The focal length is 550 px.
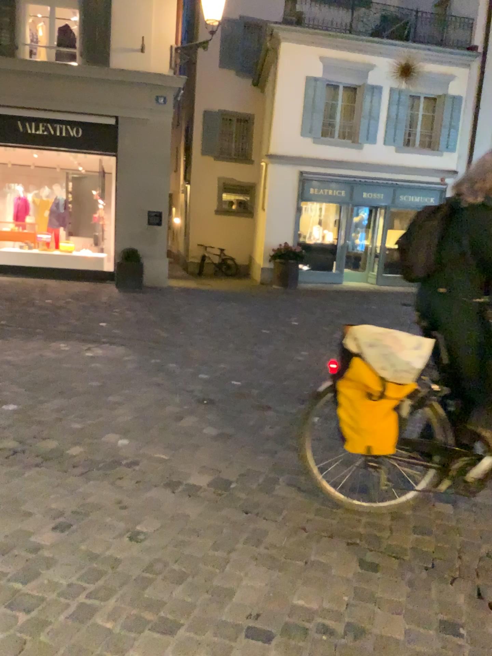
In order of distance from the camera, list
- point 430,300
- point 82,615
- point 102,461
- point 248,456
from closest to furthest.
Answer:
point 82,615
point 430,300
point 102,461
point 248,456

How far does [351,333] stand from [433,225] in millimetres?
603

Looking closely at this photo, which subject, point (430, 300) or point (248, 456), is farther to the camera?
point (248, 456)

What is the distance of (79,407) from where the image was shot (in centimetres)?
372

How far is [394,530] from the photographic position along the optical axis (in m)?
2.48

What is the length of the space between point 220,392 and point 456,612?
8.29 feet

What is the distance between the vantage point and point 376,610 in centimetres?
195

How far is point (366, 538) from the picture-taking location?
7.89ft

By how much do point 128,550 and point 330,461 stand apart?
114 centimetres

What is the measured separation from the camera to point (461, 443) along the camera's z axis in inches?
101

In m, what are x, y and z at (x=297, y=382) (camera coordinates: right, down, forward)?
(0.44, 0.52, 4.65)

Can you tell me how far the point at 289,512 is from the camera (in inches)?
102

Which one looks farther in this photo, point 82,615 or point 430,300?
point 430,300

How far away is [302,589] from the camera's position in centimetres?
203

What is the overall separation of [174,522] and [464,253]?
1690 mm

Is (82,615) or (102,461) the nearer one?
(82,615)

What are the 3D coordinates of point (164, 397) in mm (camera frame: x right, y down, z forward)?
(-601, 567, 4062)

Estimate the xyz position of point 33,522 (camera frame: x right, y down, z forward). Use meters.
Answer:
(-0.90, 0.86, 2.34)

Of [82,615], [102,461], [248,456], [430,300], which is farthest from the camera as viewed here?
[248,456]

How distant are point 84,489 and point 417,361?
1.69 metres

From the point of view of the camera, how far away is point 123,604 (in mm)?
1868

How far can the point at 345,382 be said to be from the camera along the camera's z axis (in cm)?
230

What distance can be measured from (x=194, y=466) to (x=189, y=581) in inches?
39.0
